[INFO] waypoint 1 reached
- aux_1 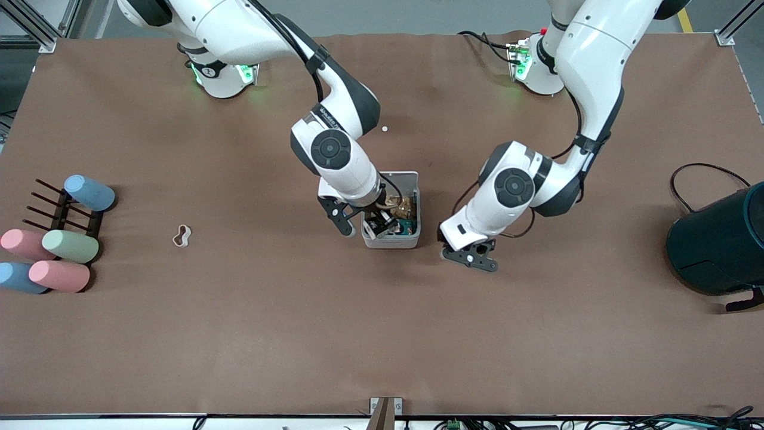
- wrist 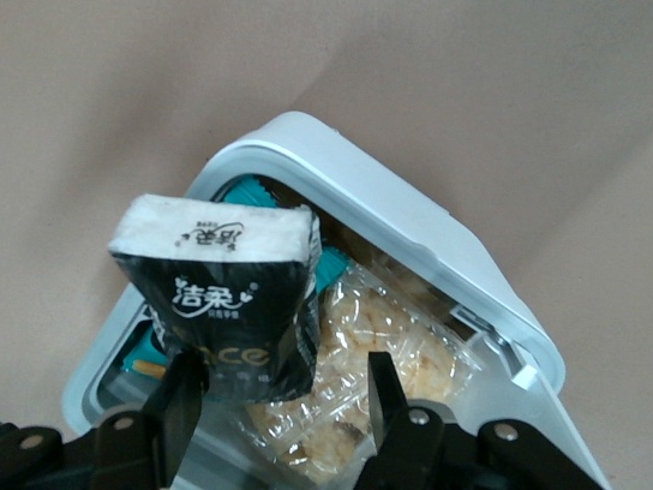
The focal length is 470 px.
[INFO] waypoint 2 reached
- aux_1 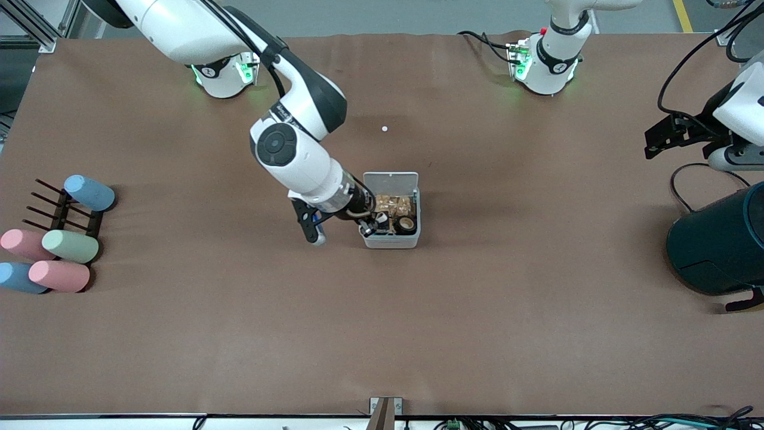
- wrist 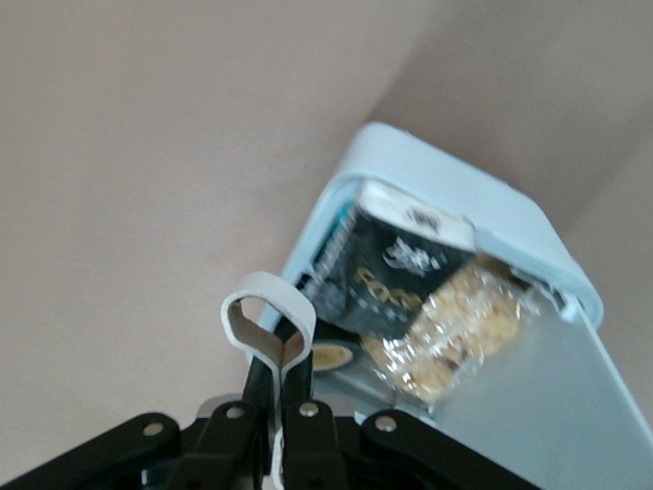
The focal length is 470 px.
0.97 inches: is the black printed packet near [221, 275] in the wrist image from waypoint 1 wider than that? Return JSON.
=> {"value": true}
